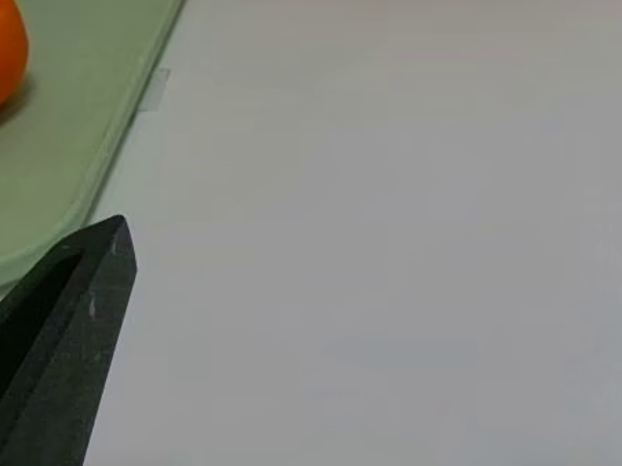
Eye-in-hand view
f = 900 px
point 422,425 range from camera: 0.221 m
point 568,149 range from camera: 0.313 m
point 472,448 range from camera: 0.215 m
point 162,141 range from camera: 0.334 m
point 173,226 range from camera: 0.293 m
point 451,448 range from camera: 0.215 m
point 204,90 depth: 0.361 m
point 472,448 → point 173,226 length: 0.127 m
